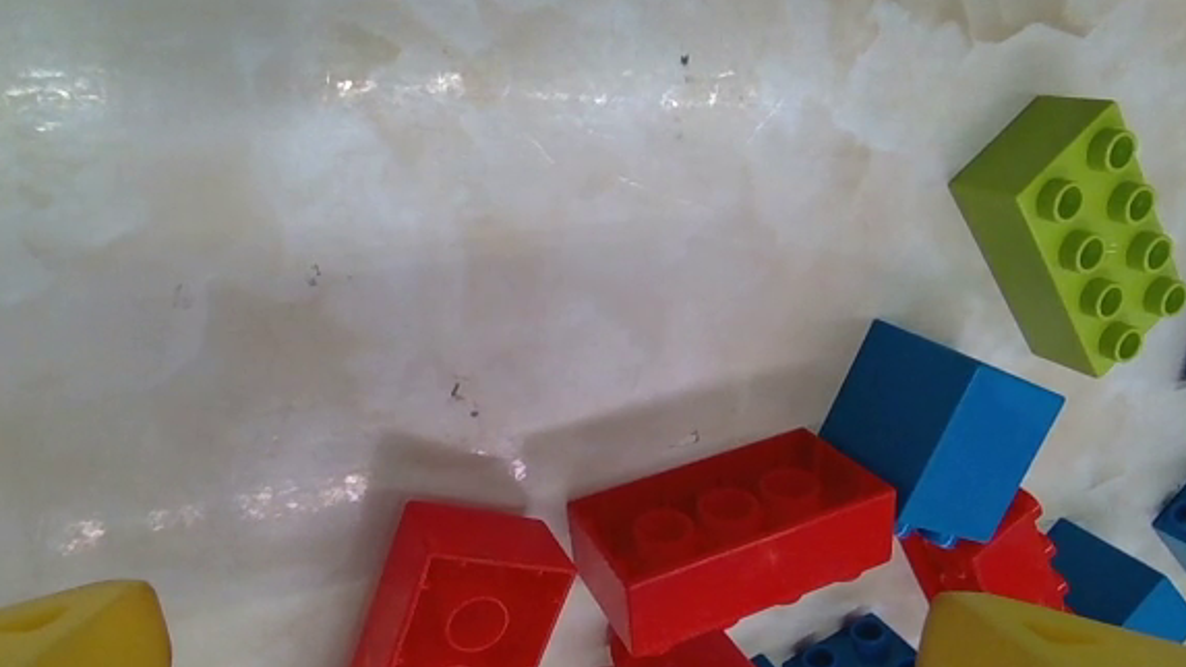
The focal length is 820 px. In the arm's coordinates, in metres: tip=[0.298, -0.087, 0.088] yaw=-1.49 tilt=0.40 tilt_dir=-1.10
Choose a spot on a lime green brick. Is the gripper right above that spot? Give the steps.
Lime green brick: pixel (1058, 201)
Going straight down, the gripper lands at: (402, 398)
Error right in the image ≈ 0.144 m
Error up in the image ≈ 0.035 m
Image right, in the arm's axes = (cos(yaw), sin(yaw)) = (cos(-1.49), sin(-1.49)) = (0.081, -0.997)
Image up, in the arm's axes = (-sin(yaw), cos(yaw)) = (0.997, 0.081)
Move = error right × image right + error up × image up = 0.144 × (0.081, -0.997) + 0.035 × (0.997, 0.081) = (0.047, -0.141) m
Target = tip + move = (0.298, -0.087) + (0.047, -0.141) = (0.345, -0.228) m
Distance to move = √(0.047² + (-0.141)²) = 0.149 m
Lined up (within 0.02 m)? 0.149 ≥ 0.02, so no
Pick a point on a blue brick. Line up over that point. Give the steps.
Blue brick: pixel (953, 429)
Going straight down, the gripper lands at: (402, 398)
Error right in the image ≈ 0.111 m
Error up in the image ≈ -0.010 m
Image right, in the arm's axes = (cos(yaw), sin(yaw)) = (cos(-1.49), sin(-1.49)) = (0.081, -0.997)
Image up, in the arm's axes = (-sin(yaw), cos(yaw)) = (0.997, 0.081)
Move = error right × image right + error up × image up = 0.111 × (0.081, -0.997) + (-0.010) × (0.997, 0.081) = (-0.001, -0.111) m
Target = tip + move = (0.298, -0.087) + (-0.001, -0.111) = (0.297, -0.198) m
Distance to move = √((-0.001)² + (-0.111)²) = 0.111 m
Already lined up (within 0.02 m)? 0.111 ≥ 0.02, so no
